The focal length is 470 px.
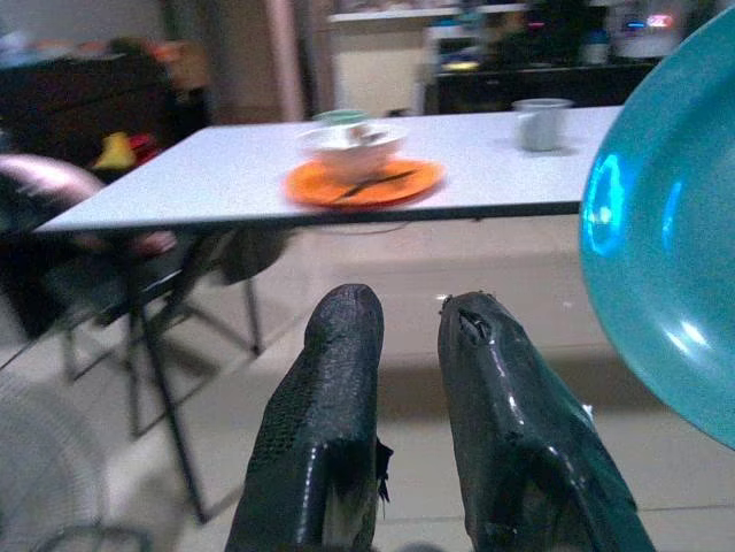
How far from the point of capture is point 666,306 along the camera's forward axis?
210 mm

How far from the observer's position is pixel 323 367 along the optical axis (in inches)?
2.67

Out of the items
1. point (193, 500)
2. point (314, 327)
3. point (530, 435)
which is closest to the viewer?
point (530, 435)

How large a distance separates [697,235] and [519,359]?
192 millimetres

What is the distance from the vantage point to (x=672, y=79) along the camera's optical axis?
19.3 cm

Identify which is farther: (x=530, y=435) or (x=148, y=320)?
(x=148, y=320)

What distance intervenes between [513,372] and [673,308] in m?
0.184

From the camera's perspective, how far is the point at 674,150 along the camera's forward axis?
20.8cm

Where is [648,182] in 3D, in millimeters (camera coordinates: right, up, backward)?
(127, 43, -212)

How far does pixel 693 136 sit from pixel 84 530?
41.88 inches

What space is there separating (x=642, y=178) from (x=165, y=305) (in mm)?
813

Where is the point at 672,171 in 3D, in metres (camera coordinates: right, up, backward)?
(0.137, 0.047, -0.210)

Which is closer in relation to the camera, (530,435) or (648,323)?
(530,435)

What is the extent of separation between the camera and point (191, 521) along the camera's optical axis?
35.16 inches

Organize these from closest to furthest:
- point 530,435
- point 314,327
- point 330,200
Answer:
point 530,435
point 314,327
point 330,200

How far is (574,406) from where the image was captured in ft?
0.208

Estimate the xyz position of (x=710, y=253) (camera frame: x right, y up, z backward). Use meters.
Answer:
(0.152, 0.010, -0.208)

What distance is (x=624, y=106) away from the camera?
8.18 inches

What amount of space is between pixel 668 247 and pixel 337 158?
472 millimetres

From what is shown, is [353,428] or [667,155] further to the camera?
[667,155]

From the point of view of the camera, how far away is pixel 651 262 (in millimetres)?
215

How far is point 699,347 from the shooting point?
0.203 m
